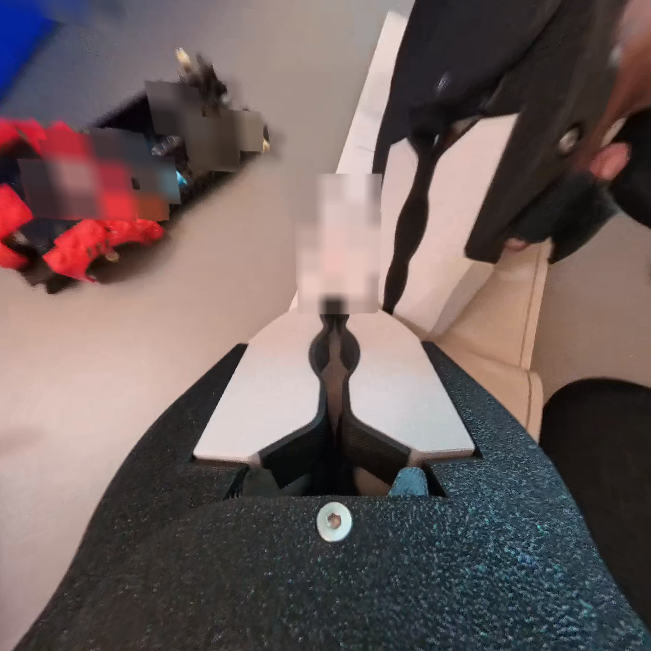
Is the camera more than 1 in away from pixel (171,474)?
yes
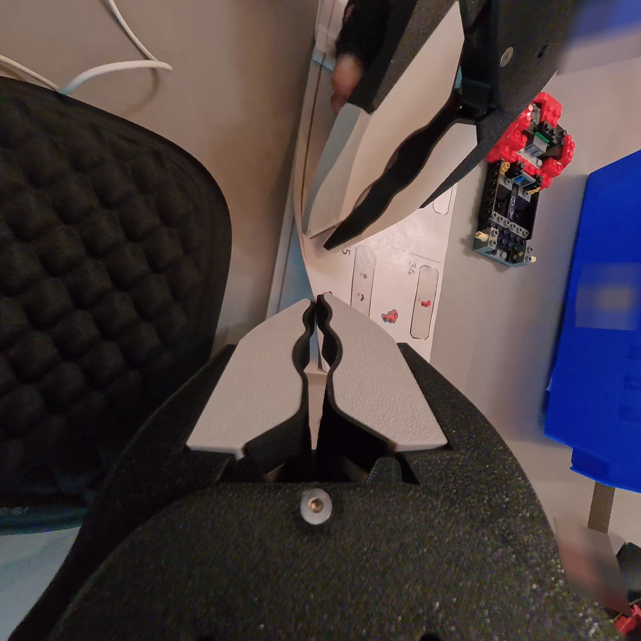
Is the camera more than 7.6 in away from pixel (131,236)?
no
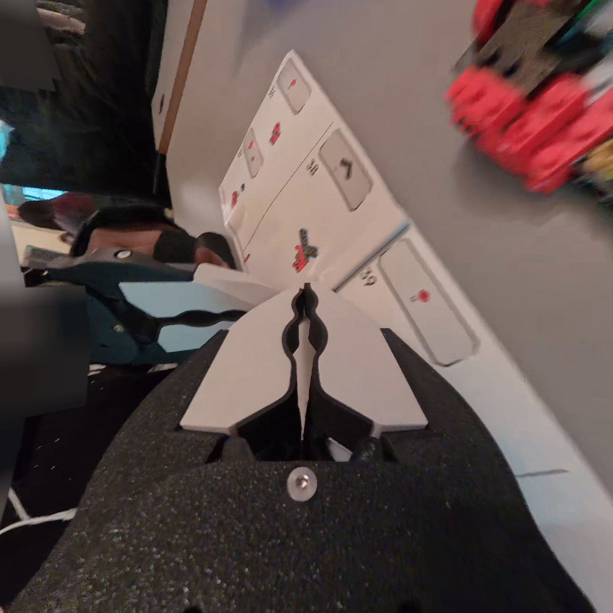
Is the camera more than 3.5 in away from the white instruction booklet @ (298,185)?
yes
